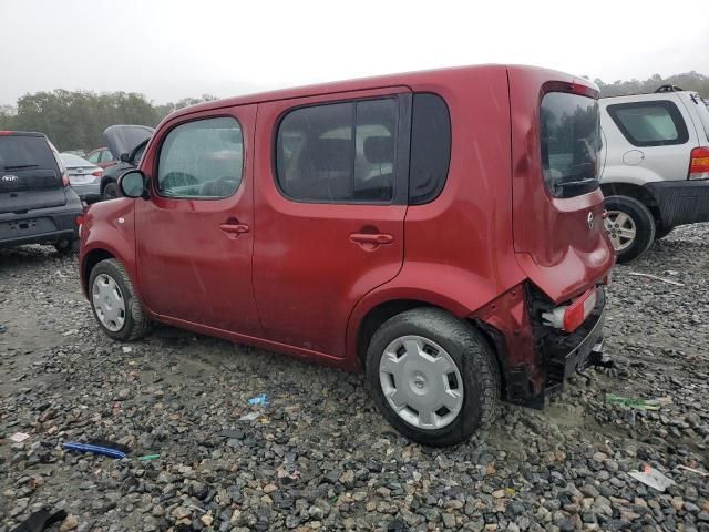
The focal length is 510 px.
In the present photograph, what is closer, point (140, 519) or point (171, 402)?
point (140, 519)

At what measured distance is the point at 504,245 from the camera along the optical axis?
2.33m

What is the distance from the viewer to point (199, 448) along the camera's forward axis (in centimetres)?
278

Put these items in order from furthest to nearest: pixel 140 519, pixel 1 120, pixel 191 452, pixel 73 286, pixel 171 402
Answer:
1. pixel 1 120
2. pixel 73 286
3. pixel 171 402
4. pixel 191 452
5. pixel 140 519

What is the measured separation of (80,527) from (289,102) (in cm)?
234

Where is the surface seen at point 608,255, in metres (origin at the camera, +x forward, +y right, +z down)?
(2.97, 1.47, -0.06)

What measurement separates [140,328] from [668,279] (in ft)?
17.2

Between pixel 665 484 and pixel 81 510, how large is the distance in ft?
8.74

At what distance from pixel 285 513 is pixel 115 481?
0.89m

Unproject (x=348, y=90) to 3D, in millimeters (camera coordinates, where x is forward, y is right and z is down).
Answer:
(2723, -32, -929)

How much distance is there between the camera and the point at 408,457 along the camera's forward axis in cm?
264

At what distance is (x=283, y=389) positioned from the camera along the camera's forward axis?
339 centimetres

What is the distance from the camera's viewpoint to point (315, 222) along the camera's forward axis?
2.83 m

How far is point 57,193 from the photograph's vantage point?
23.1 feet

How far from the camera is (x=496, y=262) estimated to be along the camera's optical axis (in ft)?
7.69

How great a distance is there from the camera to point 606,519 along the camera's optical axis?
2182 millimetres

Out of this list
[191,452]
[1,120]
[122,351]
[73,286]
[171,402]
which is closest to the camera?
[191,452]

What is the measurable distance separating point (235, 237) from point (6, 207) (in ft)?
16.0

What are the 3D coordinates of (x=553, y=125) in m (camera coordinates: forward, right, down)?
(2.50, 0.97, -0.68)

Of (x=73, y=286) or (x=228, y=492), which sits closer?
(x=228, y=492)

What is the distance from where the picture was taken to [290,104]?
2945 mm

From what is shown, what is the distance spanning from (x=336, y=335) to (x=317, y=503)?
2.94 ft

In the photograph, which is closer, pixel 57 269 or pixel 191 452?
pixel 191 452
